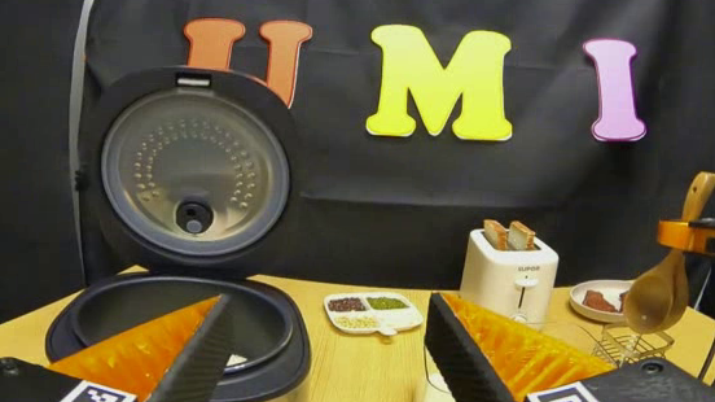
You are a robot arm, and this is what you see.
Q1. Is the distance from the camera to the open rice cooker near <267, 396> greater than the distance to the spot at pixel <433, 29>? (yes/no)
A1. no

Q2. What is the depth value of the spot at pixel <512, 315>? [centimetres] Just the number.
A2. 56.7

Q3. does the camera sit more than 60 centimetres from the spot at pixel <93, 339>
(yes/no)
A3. no

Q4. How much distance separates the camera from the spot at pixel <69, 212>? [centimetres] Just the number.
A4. 87.2

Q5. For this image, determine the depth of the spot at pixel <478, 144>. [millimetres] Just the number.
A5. 884

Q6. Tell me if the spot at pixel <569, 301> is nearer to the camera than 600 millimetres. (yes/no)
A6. no

